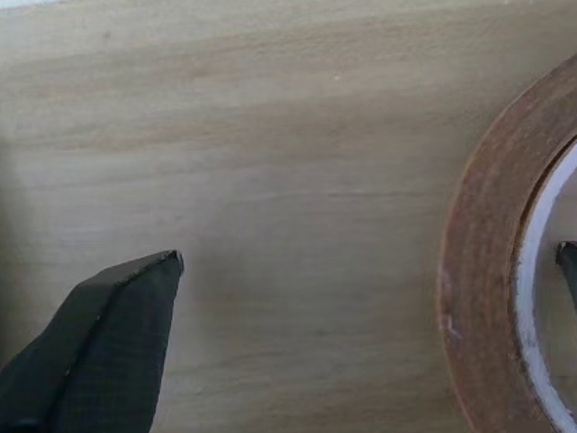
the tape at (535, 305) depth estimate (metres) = 0.106
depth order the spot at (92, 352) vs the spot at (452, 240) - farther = spot at (452, 240)
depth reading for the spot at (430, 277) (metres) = 0.108
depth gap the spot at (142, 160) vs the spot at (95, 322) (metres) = 0.046
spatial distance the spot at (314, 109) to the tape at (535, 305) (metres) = 0.059
